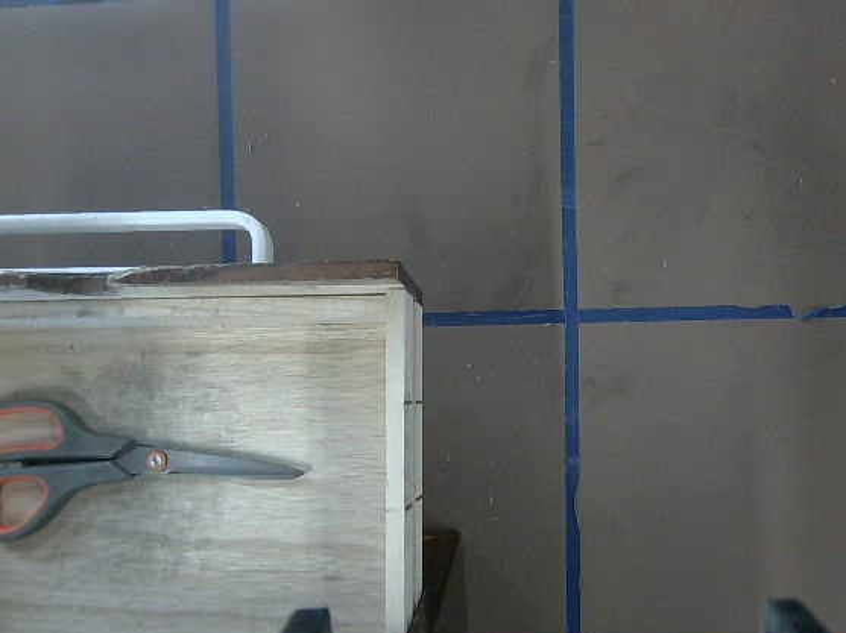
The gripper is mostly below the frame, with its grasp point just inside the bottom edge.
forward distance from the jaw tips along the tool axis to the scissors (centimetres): 22.6
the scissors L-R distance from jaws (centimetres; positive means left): 25.6
